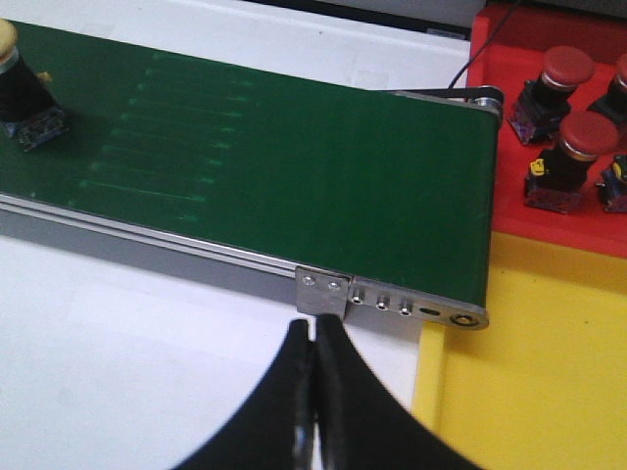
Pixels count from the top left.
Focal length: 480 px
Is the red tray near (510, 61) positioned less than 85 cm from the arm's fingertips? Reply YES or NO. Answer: YES
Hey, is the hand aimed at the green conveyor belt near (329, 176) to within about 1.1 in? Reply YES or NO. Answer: YES
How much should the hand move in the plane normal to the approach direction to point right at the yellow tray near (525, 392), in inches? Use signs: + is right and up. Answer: 5.3, -5.5
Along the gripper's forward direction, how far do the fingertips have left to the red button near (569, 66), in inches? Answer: 11.2
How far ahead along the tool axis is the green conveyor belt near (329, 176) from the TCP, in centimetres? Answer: 20.9
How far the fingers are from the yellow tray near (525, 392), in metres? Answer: 0.251
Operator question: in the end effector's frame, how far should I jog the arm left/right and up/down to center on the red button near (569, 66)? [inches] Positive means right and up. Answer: 7.4, 2.1
